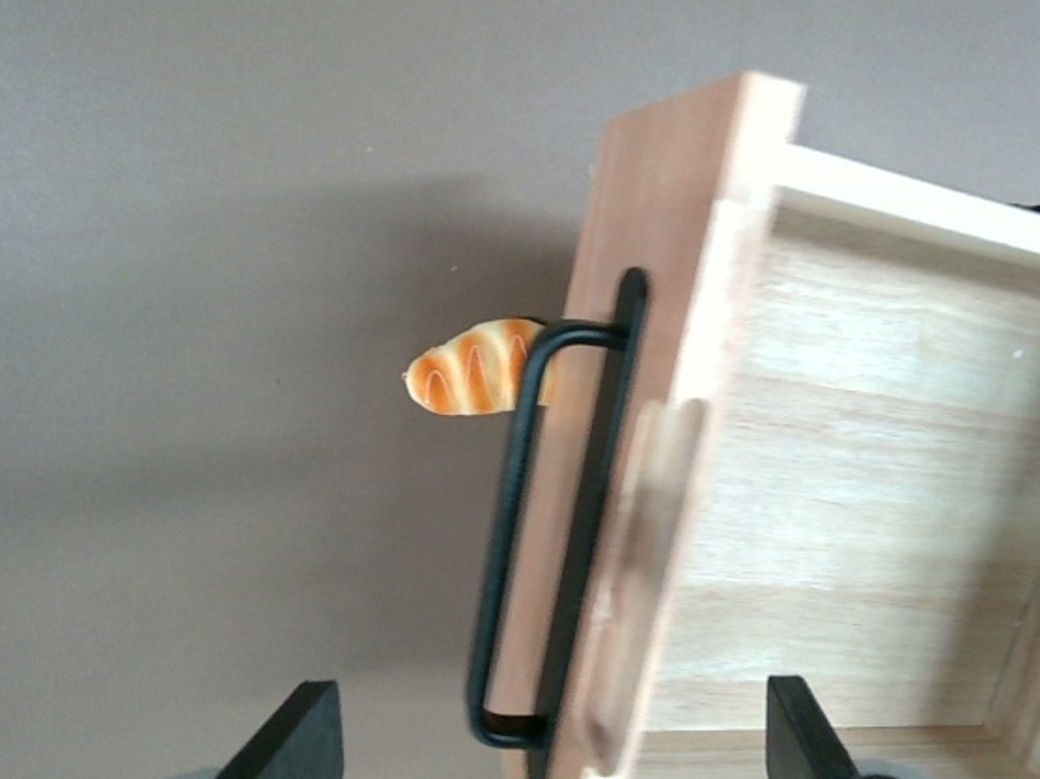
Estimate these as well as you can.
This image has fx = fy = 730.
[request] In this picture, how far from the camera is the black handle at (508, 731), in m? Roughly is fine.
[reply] I'd say 0.27 metres.
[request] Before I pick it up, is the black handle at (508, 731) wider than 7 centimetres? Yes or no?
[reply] No.
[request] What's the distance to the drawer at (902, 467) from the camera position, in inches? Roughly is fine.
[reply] Depth: 14 inches.
